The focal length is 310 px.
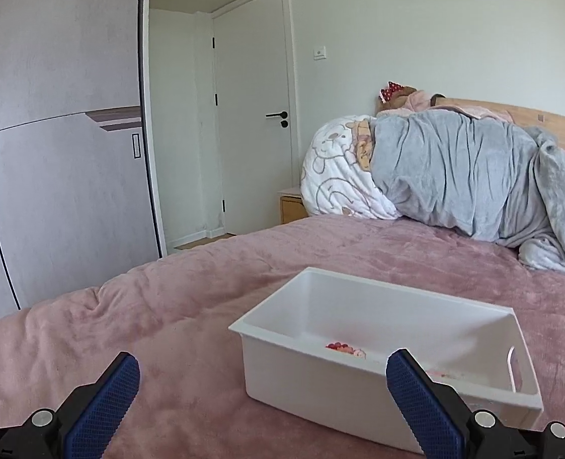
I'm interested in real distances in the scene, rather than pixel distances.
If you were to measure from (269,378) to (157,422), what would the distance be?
0.128m

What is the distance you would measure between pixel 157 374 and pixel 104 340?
12.0cm

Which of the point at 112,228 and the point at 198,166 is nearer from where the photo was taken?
the point at 112,228

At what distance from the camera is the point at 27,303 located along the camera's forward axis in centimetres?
114.8

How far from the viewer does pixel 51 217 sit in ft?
4.032

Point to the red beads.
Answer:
(340, 349)

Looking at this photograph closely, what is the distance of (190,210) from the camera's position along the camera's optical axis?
258.8 cm

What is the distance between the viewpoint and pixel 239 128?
2384mm

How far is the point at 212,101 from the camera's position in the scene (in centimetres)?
248.4

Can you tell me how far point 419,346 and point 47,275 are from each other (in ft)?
5.368

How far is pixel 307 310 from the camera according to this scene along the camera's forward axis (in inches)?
16.71

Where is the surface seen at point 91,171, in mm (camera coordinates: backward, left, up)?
(-1370, 979, 332)

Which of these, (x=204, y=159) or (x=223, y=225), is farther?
(x=223, y=225)

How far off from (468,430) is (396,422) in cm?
20.2

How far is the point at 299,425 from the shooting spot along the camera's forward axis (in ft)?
0.870

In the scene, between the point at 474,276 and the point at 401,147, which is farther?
the point at 401,147

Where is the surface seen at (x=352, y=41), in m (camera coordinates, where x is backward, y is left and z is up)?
(-1.579, -0.431, 1.141)

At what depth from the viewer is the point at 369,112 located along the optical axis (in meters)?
1.655
